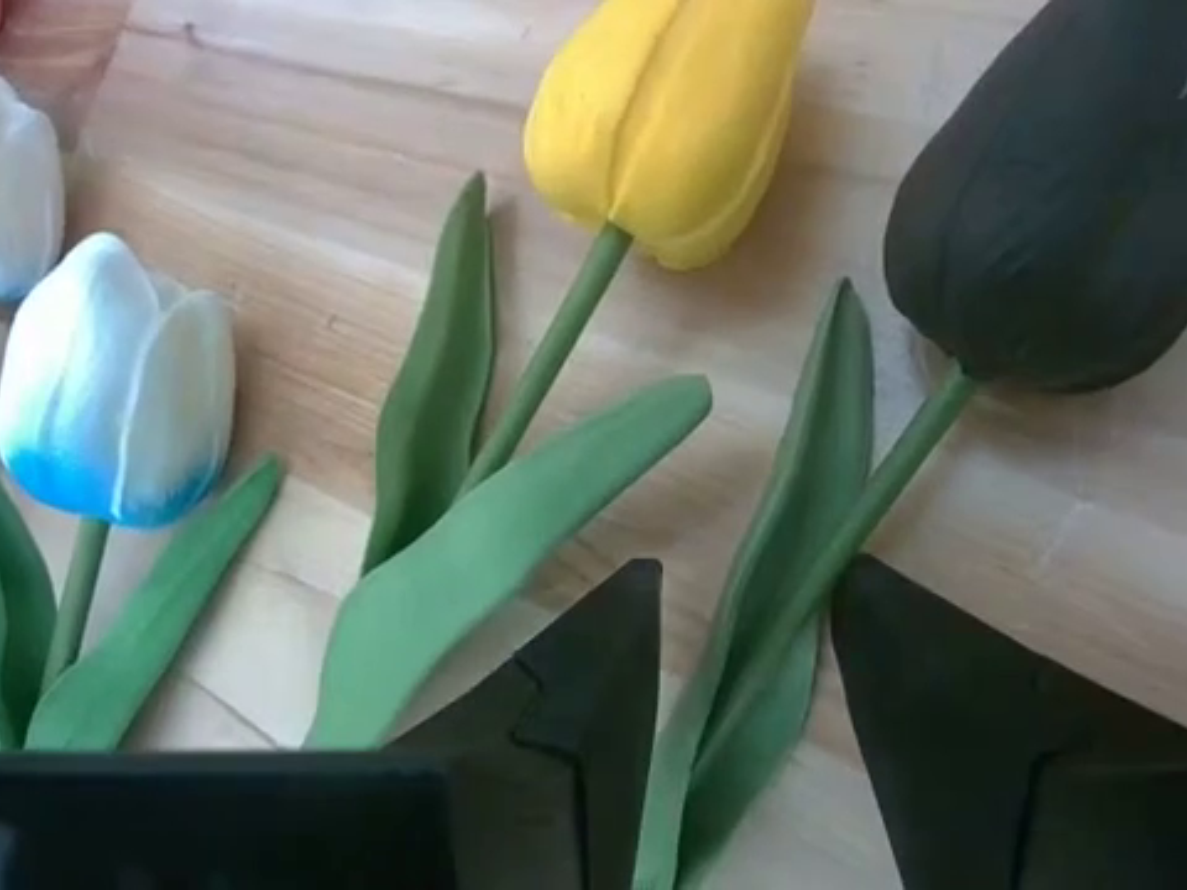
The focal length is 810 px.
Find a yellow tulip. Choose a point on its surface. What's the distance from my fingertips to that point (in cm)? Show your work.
Where the fingertips would meet: at (752, 585), depth: about 10.9 cm
Yellow tulip: at (661, 112), depth: about 9.5 cm
Ahead = object depth - fingertip depth = 9.5 - 10.9 = -1.4 cm
Right of the fingertips: about -1.2 cm
Down from the fingertips: about -5.9 cm
Distance = sqrt(ahead^2 + right^2 + down^2) = sqrt((-1.4)^2 + (-1.2)^2 + (-5.9)^2) = 6.2 cm
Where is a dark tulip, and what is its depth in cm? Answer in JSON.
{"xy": [1094, 199], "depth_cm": 7.0}
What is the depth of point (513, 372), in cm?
12.9
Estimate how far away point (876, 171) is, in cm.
10.7
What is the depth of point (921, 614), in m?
0.085
